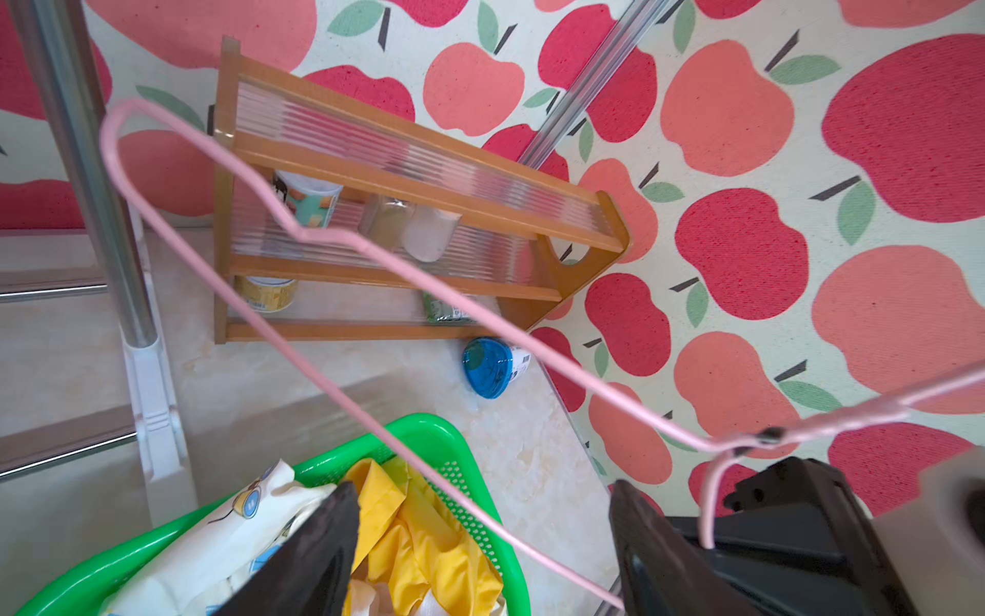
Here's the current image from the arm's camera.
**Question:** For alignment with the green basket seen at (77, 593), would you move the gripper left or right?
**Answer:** Left, no doubt.

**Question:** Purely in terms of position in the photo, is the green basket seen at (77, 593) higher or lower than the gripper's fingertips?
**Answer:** The green basket seen at (77, 593) is lower in the photo.

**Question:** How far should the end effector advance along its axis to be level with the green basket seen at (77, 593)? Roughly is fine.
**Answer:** 6 centimeters forward.

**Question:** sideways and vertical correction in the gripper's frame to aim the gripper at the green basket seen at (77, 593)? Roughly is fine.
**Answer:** You'd move 28 centimeters left and 18 centimeters down.

